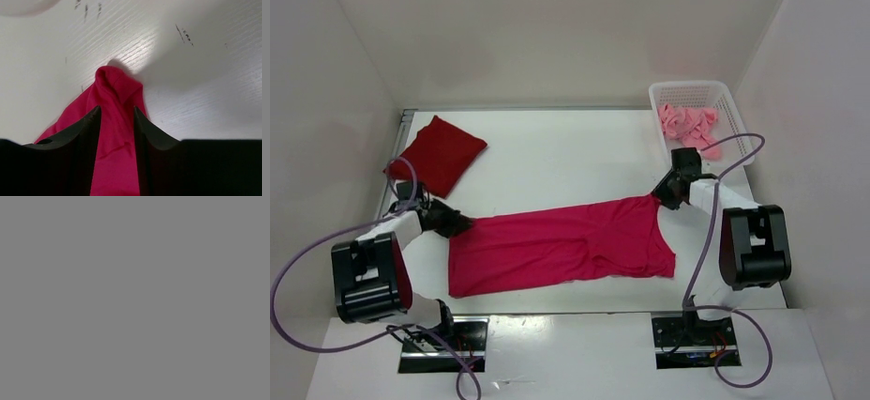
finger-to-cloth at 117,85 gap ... 2.8 centimeters.
